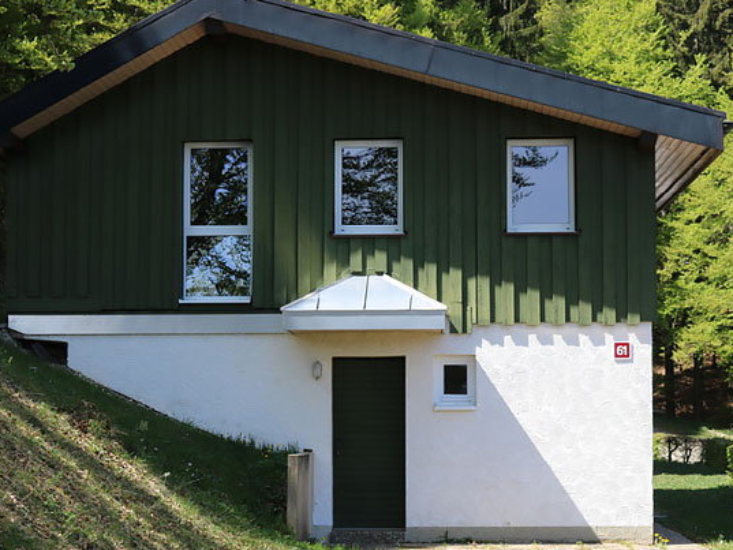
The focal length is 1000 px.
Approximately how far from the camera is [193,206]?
13722 mm

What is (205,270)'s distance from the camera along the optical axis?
1365 cm

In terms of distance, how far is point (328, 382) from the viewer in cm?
1309

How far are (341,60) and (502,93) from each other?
7.39 feet

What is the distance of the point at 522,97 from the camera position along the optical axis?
1239cm

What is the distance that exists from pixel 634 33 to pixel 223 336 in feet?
77.3

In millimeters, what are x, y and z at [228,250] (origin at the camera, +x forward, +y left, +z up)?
(13646, 1877, 333)

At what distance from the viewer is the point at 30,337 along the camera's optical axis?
13.6 meters

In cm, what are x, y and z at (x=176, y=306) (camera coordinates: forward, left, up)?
(1340, 254, -42)

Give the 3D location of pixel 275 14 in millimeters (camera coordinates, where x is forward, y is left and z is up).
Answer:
(12891, 1171, 3341)

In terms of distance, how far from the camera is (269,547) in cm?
1039

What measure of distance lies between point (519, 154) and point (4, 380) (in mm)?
6922

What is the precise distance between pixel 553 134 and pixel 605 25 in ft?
69.4

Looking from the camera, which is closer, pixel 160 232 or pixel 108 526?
pixel 108 526

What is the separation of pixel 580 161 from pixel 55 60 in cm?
913

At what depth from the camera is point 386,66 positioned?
12824 mm

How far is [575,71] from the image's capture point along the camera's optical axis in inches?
1235

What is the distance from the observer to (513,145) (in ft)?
43.0

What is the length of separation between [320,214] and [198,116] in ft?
7.02
